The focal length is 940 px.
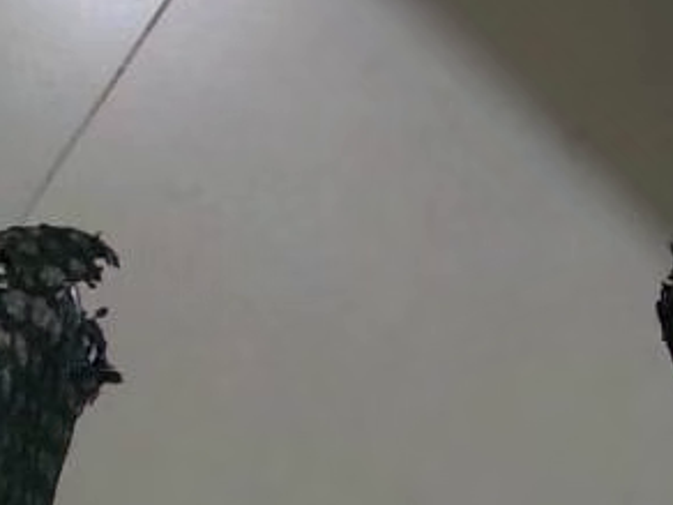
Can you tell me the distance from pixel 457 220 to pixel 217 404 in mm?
204

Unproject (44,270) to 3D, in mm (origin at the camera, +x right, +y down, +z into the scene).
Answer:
(-27, 2, 86)

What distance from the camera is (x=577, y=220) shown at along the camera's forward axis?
70.0 centimetres

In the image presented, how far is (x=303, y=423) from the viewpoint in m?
0.62

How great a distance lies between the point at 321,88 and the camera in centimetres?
58.8

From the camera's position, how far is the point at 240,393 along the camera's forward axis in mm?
595

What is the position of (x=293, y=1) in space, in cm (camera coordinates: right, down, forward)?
(-2.6, -15.4, 57.2)

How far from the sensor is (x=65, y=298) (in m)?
0.09

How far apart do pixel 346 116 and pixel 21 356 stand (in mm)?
531

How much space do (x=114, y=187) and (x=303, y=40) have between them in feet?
0.48

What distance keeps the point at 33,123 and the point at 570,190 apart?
38.2 centimetres

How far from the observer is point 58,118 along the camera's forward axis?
52.3 cm

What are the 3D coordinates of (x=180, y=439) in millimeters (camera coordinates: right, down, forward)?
(-95, 114, 580)

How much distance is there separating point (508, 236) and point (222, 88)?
237 mm

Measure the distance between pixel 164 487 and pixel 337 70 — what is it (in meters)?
0.28

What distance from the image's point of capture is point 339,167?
0.60 m

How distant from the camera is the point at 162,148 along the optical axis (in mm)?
552

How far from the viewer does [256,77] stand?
569mm
